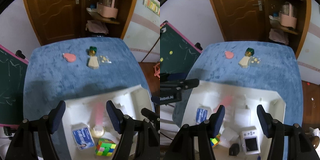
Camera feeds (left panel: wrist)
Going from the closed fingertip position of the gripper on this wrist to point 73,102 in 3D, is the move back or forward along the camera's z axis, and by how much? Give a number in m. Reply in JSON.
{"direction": "forward", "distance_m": 0.096}

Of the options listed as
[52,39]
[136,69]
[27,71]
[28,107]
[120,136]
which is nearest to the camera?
[120,136]

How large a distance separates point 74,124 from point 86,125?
43 millimetres

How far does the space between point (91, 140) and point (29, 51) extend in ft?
4.244

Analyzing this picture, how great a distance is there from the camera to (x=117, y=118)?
0.226ft

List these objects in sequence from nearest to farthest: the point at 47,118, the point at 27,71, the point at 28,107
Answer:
the point at 47,118 < the point at 28,107 < the point at 27,71

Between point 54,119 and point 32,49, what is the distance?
52.14 inches

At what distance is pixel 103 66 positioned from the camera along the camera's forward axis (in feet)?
1.121

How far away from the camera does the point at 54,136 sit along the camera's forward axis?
0.224m

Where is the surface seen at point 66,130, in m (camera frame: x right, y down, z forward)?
(-0.041, 0.139, 0.175)

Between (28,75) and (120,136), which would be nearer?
(120,136)

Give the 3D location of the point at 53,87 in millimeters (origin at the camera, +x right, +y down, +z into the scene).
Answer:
(-114, 33, 310)

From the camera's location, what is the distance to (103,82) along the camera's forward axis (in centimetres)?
31.0

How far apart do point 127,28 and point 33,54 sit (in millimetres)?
900

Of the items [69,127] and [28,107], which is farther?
[28,107]

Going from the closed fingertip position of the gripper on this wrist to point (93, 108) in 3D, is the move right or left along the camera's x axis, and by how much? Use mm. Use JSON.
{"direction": "right", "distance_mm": 39}

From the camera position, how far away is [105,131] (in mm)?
225

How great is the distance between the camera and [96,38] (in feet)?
1.440

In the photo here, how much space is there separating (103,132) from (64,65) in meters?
0.328

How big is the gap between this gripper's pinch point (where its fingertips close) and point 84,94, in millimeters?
165

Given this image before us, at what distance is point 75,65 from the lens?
1.157ft

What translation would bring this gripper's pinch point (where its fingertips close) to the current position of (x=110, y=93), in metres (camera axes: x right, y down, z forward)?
(0.080, -0.001, 0.075)

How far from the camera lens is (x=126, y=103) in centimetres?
26.2

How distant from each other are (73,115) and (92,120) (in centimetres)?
7.1

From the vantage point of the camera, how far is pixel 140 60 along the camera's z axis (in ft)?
3.596

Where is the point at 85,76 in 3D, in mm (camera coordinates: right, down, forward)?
(22, -12, 324)

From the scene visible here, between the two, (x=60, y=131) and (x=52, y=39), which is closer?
(x=60, y=131)
